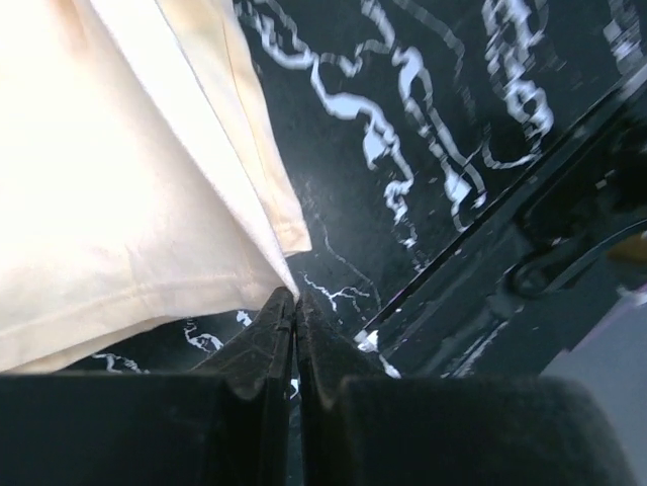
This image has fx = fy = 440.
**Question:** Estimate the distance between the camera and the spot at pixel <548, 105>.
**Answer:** Looks like 295 mm.

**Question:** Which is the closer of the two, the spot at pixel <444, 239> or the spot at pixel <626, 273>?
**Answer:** The closer one is the spot at pixel <444, 239>.

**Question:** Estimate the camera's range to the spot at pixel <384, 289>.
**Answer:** Depth: 259 mm.

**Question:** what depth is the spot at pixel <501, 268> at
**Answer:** Its depth is about 294 mm.

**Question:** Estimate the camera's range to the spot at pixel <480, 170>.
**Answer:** It's roughly 278 mm from the lens.

